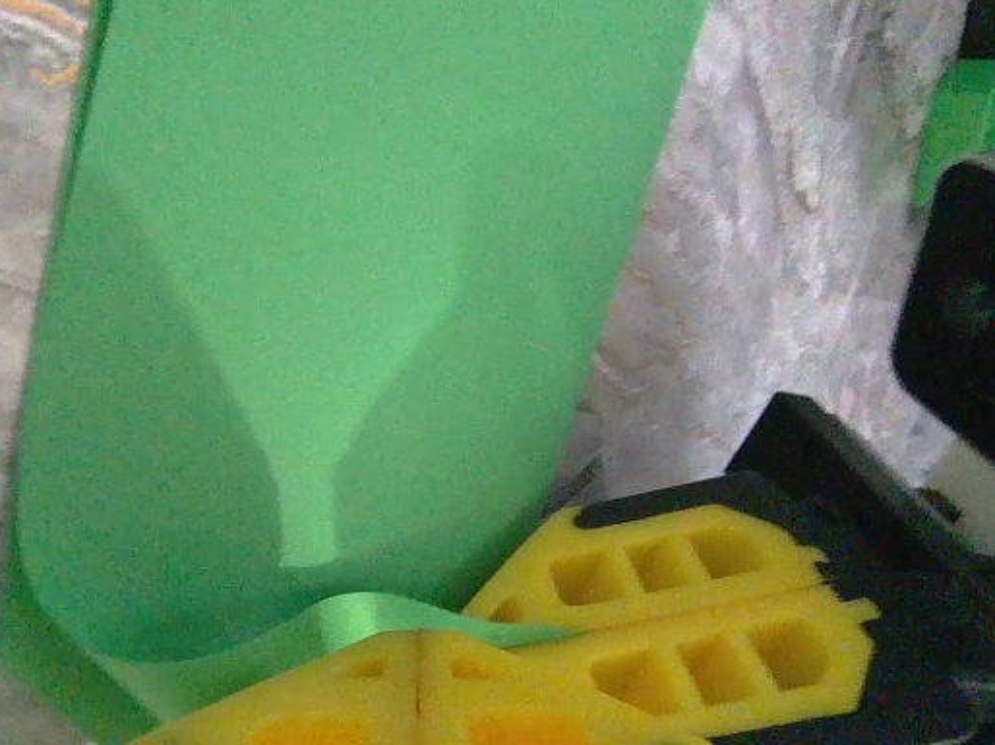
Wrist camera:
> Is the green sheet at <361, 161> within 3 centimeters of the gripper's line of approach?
no
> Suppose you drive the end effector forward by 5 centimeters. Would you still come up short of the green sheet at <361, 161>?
no
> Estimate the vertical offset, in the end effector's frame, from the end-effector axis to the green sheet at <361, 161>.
5.7 centimeters up
